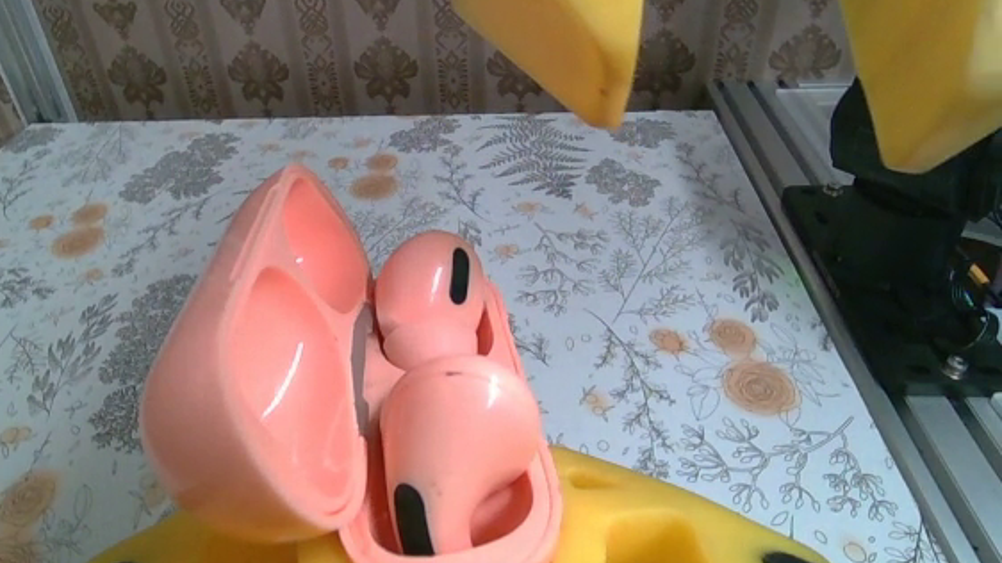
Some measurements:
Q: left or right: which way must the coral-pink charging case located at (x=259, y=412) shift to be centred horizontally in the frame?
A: right
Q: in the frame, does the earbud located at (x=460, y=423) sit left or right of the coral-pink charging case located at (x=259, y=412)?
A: right
